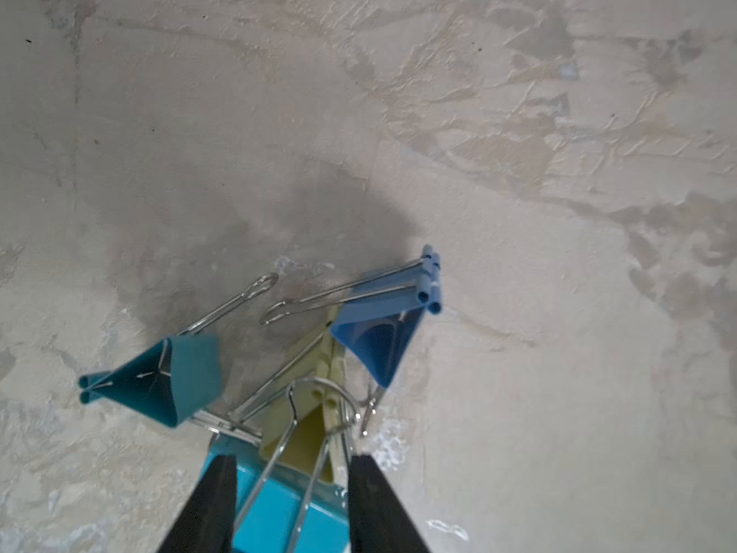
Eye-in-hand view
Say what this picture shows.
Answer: A gripper's dark fingers reach toward a small cluster of colourful binder clips on a worn, pale surface.
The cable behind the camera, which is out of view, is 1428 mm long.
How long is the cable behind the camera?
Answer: The cable behind the camera is 1428 mm long.
Is the spot at pixel (x=438, y=327) nearer to the point the photo was taken from than the bright teal clip at (x=288, y=521)? (Y/N)
Answer: N.
Between the spot at pixel (x=585, y=151) and the darker teal clip at (x=178, y=377), what's closest to the camera?
Answer: Between the spot at pixel (x=585, y=151) and the darker teal clip at (x=178, y=377), the one closer to the camera is the darker teal clip at (x=178, y=377).
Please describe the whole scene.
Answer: Several binder clips in teal, blue, yellow-green and bright blue sit close together on a pale, scuffed surface. Two dark gripper fingers come in from the bottom edge, on either side of the bright blue clip. The rest of the surface is bare, with patchy marks and a soft shadow near the clips.
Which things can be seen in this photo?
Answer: Four binder clips, two dark gripper fingers, a worn pale surface
